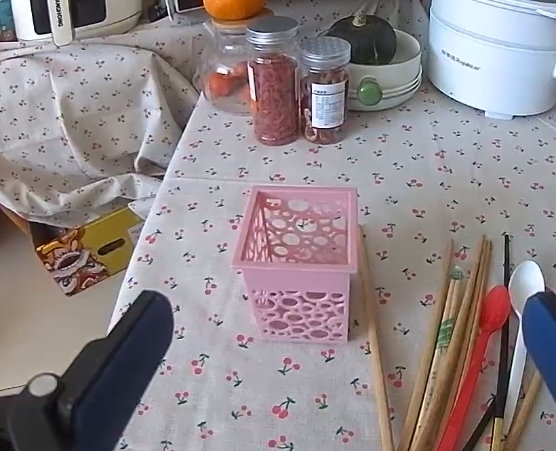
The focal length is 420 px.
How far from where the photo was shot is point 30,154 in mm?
601

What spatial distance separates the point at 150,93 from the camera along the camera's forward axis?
0.62 m

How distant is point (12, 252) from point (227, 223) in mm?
726

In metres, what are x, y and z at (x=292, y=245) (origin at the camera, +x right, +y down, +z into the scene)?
(0.011, 0.016, 0.337)

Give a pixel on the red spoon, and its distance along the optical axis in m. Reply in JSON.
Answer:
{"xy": [473, 382], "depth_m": 0.263}

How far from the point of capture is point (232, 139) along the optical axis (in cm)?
51.7

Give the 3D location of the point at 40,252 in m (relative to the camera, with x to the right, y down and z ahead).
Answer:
(-0.426, 0.059, 0.657)

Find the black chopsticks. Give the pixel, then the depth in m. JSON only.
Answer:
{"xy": [502, 363], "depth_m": 0.274}

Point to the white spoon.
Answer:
[521, 328]

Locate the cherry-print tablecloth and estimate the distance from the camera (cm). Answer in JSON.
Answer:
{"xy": [302, 165], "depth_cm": 47.2}

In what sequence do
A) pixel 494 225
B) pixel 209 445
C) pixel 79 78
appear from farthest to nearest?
pixel 79 78, pixel 494 225, pixel 209 445

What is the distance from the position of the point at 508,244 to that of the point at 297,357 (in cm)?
22.9

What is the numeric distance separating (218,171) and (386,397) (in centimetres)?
30.8

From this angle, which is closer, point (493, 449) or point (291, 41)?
point (493, 449)

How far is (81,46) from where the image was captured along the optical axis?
1.840 ft

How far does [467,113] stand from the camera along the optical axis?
52.4 cm

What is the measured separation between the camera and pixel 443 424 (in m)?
0.25

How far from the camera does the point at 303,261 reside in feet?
1.14

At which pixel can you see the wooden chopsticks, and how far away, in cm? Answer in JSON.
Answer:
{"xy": [446, 362], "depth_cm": 28.1}

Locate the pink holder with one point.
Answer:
(297, 264)

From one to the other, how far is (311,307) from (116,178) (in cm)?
52.2

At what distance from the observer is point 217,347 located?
325 millimetres

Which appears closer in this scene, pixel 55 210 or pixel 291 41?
pixel 291 41
